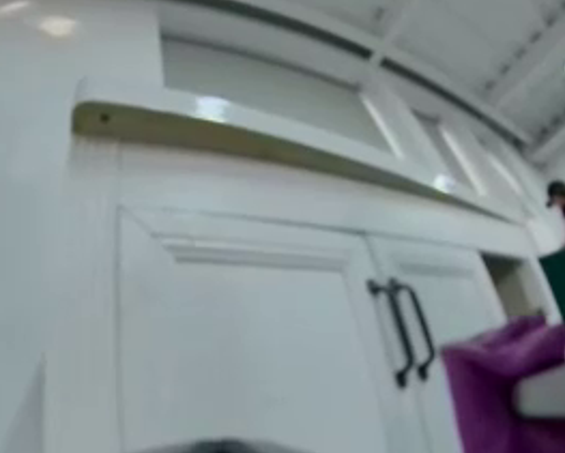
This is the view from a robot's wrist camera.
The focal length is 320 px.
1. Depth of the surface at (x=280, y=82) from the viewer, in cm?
Approximately 205.1 cm.
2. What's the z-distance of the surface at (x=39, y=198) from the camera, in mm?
Its depth is about 706 mm.
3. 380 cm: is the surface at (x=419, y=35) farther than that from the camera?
no
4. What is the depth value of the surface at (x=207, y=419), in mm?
Maybe 202 mm.
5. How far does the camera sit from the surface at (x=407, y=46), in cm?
It's roughly 272.9 cm from the lens.
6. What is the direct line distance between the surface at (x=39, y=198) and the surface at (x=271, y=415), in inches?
I get 32.4 in.
